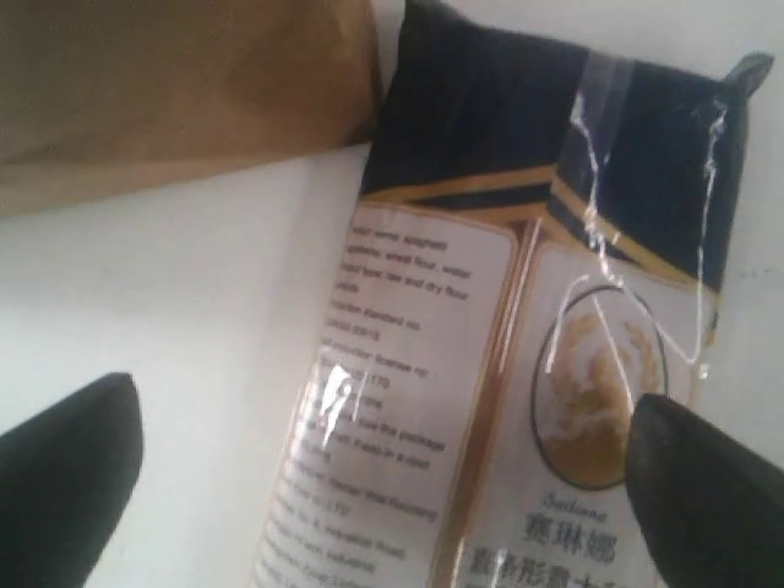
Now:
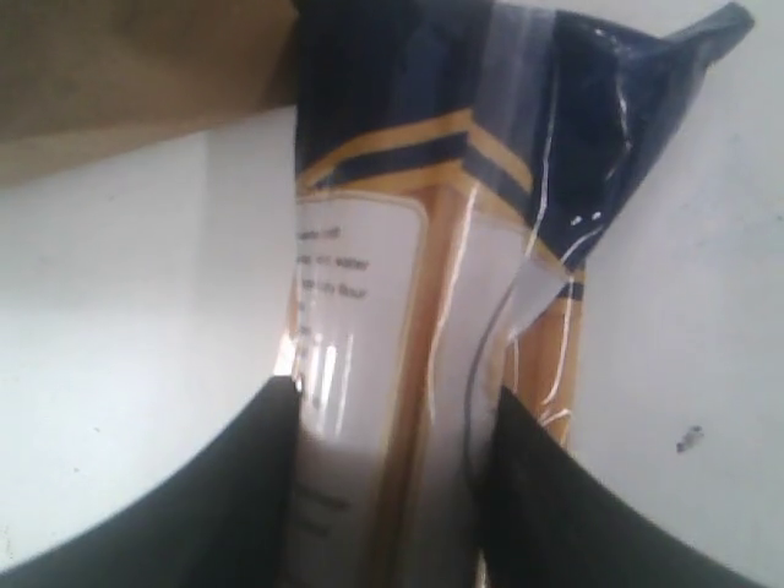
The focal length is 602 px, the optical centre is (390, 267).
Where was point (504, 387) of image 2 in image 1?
moved
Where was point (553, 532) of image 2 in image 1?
on the gripper
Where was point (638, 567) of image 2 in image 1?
on the gripper
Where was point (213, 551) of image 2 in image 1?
on the gripper
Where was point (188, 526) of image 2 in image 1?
on the gripper
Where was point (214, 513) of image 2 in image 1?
on the gripper
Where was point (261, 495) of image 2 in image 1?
on the gripper
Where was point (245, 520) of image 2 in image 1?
on the gripper
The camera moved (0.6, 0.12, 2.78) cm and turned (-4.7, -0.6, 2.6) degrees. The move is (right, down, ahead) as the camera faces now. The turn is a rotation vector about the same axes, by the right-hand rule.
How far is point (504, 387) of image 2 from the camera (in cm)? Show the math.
Match in image 1: it moved, so can't triangulate
Depth ≈ 10.9 cm
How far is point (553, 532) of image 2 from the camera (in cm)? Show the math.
Match in image 1: it moves with the camera, so can't triangulate
Depth ≈ 7.3 cm
